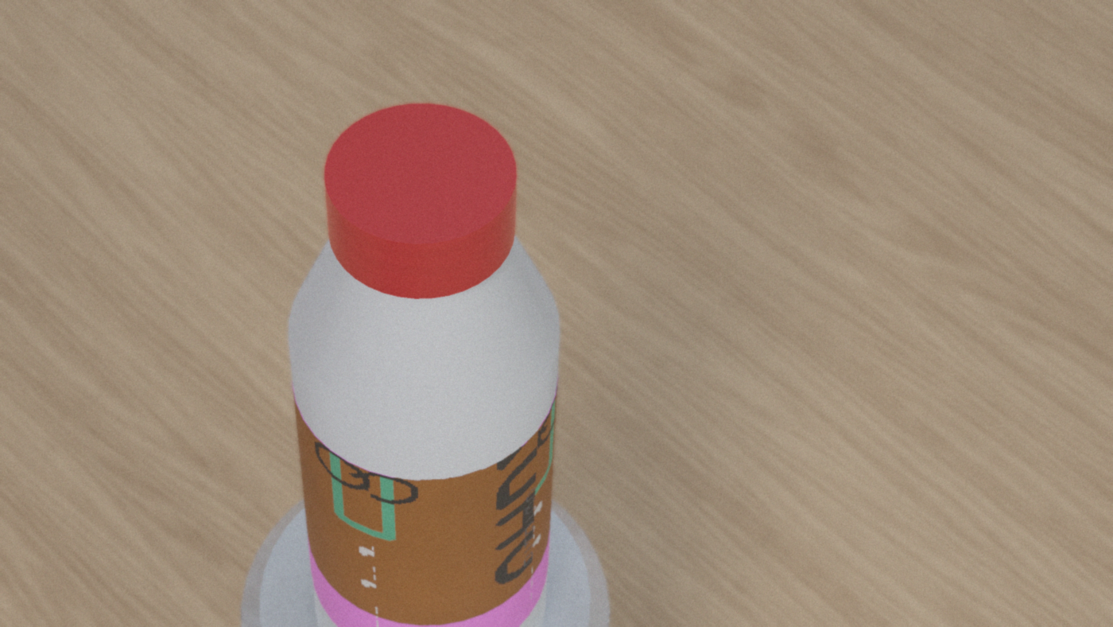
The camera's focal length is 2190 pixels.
<question>Does the spot at pixel column 904, row 329 appear closer to the camera than the bottle at column 425, row 382 in this picture?</question>
<answer>Nope.</answer>
<question>How far does the spot at pixel column 16, row 387 lie from the point of view of this shot?</question>
<answer>74.1cm.</answer>
<question>What distance is there between the spot at pixel column 16, row 387 and the spot at pixel column 1037, row 400?</question>
<answer>34.9cm.</answer>
<question>Where along the depth axis is the spot at pixel column 402, row 309, counting from the camera?</question>
<answer>34.4cm.</answer>
